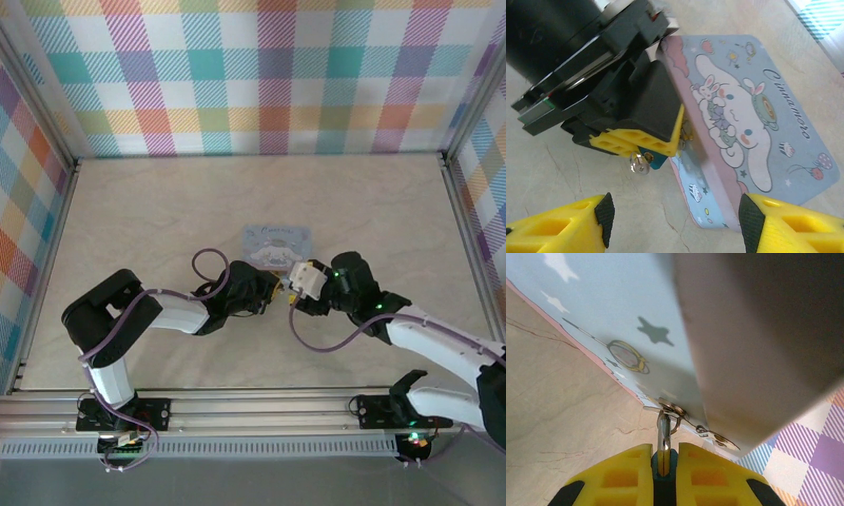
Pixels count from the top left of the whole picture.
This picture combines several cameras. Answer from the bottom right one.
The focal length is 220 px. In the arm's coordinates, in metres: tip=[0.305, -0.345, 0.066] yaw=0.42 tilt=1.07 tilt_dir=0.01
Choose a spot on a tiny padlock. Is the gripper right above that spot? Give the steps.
Tiny padlock: pixel (663, 447)
Spot straight below the gripper: (586, 410)
Offset right in the image ≈ -0.003 m
Offset up in the image ≈ 0.015 m (measured in the arm's xy plane; from this camera angle, the point appears below the landing spot)
Image right, in the arm's axes = (cos(yaw), sin(yaw)) = (cos(0.42), sin(0.42)) = (0.913, 0.408)
Image up, in the arm's axes = (-sin(yaw), cos(yaw)) = (-0.408, 0.913)
Move = offset right * image right + offset up * image up = -0.003 * (0.913, 0.408) + 0.015 * (-0.408, 0.913) = (-0.009, 0.012) m
New position = tip + move = (0.305, -0.345) + (-0.009, 0.012) = (0.296, -0.333) m
Distance to move = sqrt((-0.009)^2 + 0.012^2) = 0.015 m
Lined up (within 0.02 m)? 0.015 < 0.02, so yes
